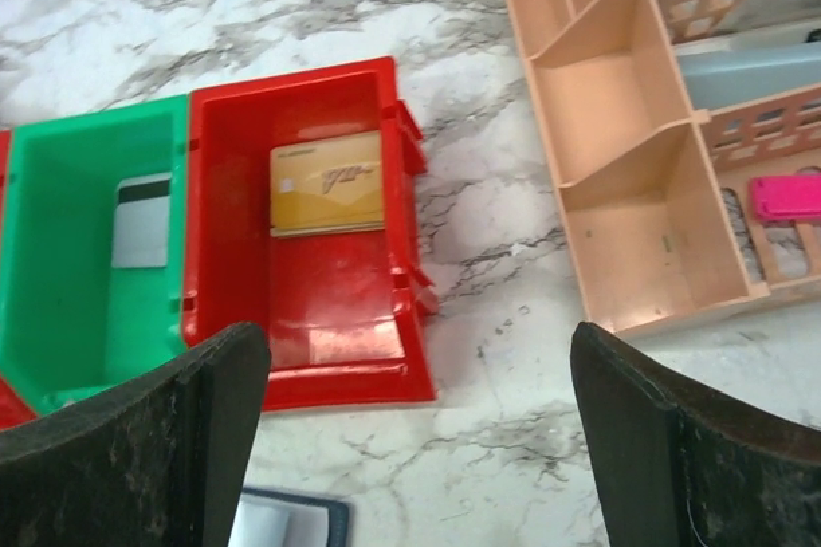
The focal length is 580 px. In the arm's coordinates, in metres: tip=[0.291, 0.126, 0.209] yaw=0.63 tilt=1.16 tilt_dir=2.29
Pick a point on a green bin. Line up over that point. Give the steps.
Green bin: at (91, 252)
Spot straight below the gripper: (501, 385)
Gap right in the image ≈ -0.267 m
Gap up in the image ≈ 0.091 m
Image right, in the arm's axes = (cos(yaw), sin(yaw)) = (cos(0.63), sin(0.63)) = (0.808, 0.589)
Image up, in the arm's axes = (-sin(yaw), cos(yaw)) = (-0.589, 0.808)
Move = gap right × image right + gap up × image up = -0.267 × (0.808, 0.589) + 0.091 × (-0.589, 0.808) = (-0.269, -0.084) m
Goal = tip + move = (0.291, 0.126) + (-0.269, -0.084) = (0.022, 0.042) m
Distance to move = √((-0.269)² + (-0.084)²) = 0.282 m
Lined up before the move (within 0.02 m)? 0.282 ≥ 0.02, so no
